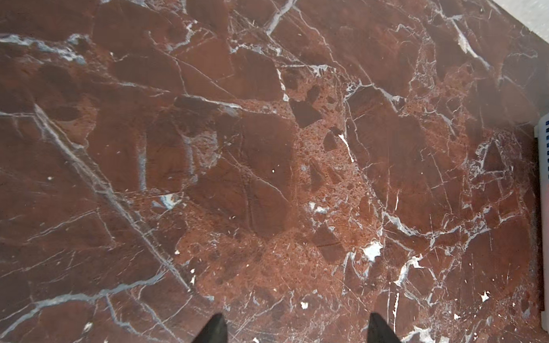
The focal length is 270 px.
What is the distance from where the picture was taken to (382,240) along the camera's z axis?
0.24m

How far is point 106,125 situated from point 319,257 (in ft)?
0.58

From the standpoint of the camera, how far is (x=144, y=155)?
188mm

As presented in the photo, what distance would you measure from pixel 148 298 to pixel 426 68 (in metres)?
0.34

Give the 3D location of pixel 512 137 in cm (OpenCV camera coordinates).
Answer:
(32.4, -4.4, 33.7)

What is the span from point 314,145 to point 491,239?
9.59 inches

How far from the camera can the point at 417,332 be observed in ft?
0.77

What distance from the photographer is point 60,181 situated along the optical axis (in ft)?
0.56

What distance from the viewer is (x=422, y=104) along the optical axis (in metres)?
0.29

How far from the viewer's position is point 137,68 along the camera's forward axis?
0.20m

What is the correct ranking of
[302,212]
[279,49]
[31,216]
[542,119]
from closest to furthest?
[31,216] < [302,212] < [279,49] < [542,119]

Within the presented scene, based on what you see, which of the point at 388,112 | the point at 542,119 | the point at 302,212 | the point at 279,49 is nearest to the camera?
the point at 302,212

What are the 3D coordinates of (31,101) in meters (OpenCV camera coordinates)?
(-0.144, -0.039, 0.174)

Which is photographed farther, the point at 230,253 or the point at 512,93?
the point at 512,93

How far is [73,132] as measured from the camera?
0.18 m

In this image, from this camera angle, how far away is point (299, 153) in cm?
22.6

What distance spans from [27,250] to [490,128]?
0.46m

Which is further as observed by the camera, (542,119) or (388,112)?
(542,119)

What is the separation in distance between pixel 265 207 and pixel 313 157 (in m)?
0.06

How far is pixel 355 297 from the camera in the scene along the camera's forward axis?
0.22 metres

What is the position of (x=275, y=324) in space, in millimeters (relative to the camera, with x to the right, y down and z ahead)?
(1, 105, 195)

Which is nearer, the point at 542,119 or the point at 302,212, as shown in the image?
the point at 302,212

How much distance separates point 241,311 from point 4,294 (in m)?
0.13
